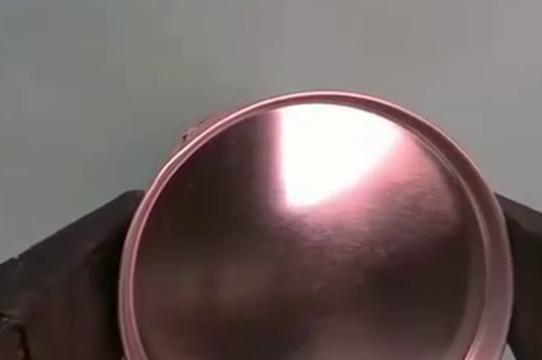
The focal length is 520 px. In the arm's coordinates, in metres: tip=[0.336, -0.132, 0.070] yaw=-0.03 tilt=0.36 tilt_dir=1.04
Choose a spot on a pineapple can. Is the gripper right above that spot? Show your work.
Pineapple can: at (312, 256)
Going straight down, the gripper lands at: (313, 214)
Offset right in the image ≈ -0.006 m
Offset up in the image ≈ -0.001 m
Image right, in the arm's axes = (cos(yaw), sin(yaw)) = (cos(-0.03), sin(-0.03)) = (1.000, -0.030)
Image up, in the arm's axes = (-sin(yaw), cos(yaw)) = (0.030, 1.000)
Move = offset right · image right + offset up · image up = -0.006 · (1.000, -0.030) + (-0.001) · (0.030, 1.000) = (-0.006, -0.001) m
Goal = tip + move = (0.336, -0.132) + (-0.006, -0.001) = (0.330, -0.133) m
Length of the move = √((-0.006)² + (-0.001)²) = 0.006 m
Lined up (within 0.02 m)? 0.006 < 0.02, so yes
